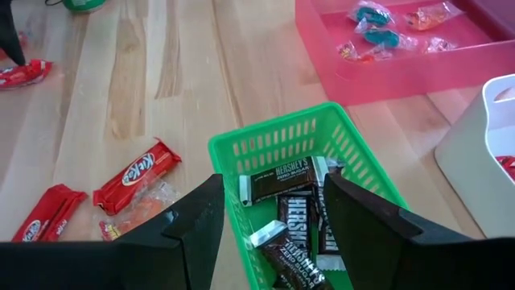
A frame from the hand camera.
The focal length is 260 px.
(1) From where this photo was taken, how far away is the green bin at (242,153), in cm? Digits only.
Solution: 22.0
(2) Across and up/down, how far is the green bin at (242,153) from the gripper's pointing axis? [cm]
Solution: left by 2.2, then down by 2.9
